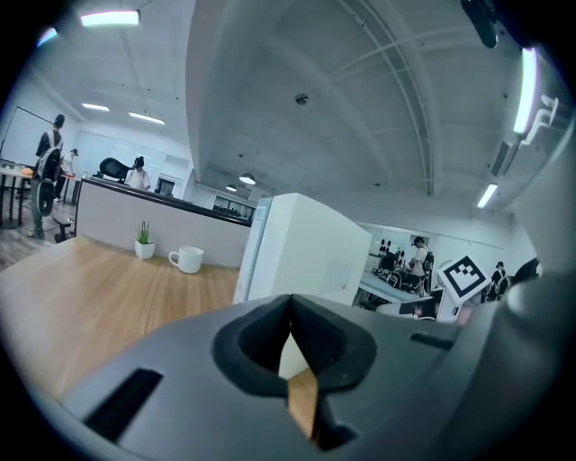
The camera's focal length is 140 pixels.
The white box at pixel (310, 248) is at a depth of 0.17 m.
The spot at pixel (275, 142) sits 3.50 m from the camera.
Comparing the spot at pixel (235, 109) with the spot at pixel (272, 167), the object at greater depth is the spot at pixel (272, 167).
Given the spot at pixel (373, 189) and the spot at pixel (378, 149), the farther one from the lens is the spot at pixel (373, 189).
